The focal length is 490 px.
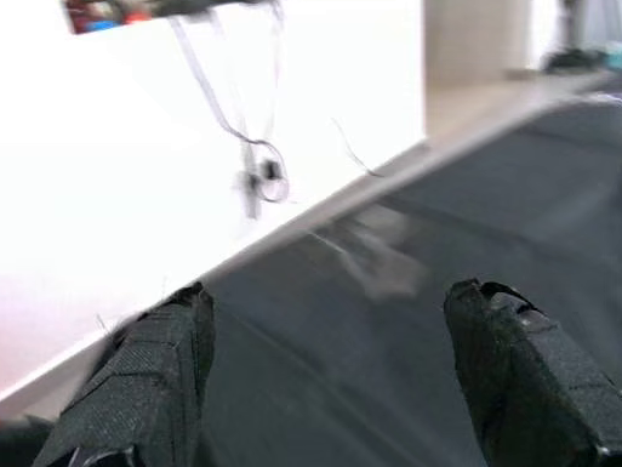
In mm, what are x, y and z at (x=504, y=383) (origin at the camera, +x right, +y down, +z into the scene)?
(31, 24, 79)

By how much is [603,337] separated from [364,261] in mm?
192

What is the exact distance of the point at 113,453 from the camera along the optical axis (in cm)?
5.7

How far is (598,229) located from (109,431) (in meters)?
0.464

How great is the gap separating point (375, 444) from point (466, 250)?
0.733ft

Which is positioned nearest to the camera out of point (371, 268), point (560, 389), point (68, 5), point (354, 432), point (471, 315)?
point (560, 389)

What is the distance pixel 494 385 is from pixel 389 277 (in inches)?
13.17

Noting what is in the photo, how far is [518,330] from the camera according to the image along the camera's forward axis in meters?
0.079

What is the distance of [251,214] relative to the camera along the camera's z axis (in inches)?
53.00

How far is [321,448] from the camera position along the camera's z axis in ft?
0.873

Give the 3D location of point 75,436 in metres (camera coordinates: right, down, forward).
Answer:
(-0.030, 0.026, 0.059)

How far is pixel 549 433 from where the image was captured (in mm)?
68

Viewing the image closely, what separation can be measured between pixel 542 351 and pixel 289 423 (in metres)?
0.237

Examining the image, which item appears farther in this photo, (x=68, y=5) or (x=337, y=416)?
(x=68, y=5)

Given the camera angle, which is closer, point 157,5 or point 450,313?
point 450,313

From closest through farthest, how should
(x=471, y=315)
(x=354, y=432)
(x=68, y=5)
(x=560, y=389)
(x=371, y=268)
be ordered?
(x=560, y=389) < (x=471, y=315) < (x=354, y=432) < (x=371, y=268) < (x=68, y=5)

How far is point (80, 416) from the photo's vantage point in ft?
0.203

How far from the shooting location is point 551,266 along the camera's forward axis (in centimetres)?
39.5

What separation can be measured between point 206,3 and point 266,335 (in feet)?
3.230

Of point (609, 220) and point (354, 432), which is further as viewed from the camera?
point (609, 220)

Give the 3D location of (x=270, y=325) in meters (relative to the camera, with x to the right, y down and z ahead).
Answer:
(-0.032, 0.072, 0.377)

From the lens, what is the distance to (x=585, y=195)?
1.625 feet

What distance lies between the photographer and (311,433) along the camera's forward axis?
27.7 cm
